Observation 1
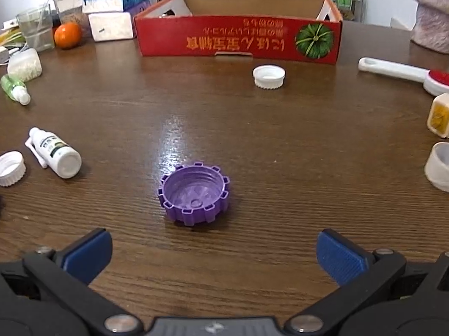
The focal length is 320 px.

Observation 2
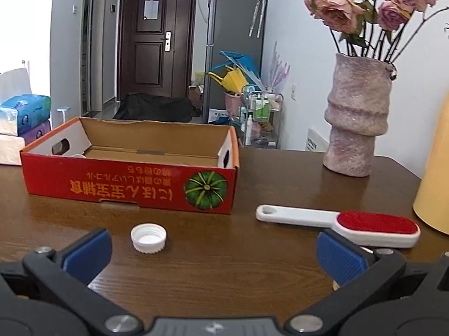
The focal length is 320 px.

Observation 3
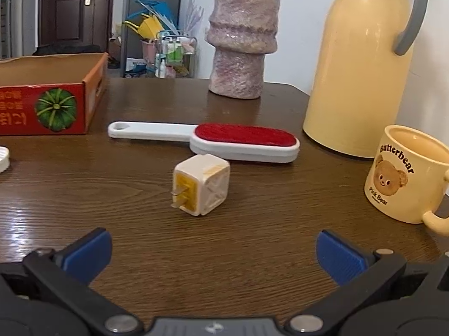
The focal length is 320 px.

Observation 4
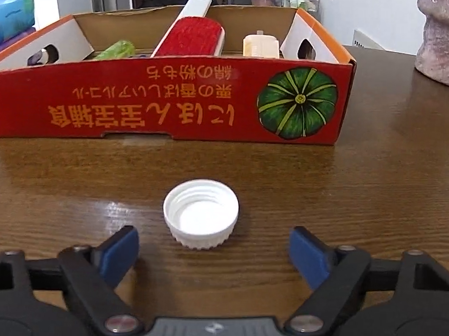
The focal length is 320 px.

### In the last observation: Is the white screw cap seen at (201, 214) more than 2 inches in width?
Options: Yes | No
No

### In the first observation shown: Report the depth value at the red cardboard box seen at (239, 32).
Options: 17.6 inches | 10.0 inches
17.6 inches

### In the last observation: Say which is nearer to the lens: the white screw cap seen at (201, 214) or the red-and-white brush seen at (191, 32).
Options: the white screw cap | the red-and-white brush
the white screw cap

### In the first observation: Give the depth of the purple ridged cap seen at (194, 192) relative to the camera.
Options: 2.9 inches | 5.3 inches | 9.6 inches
9.6 inches

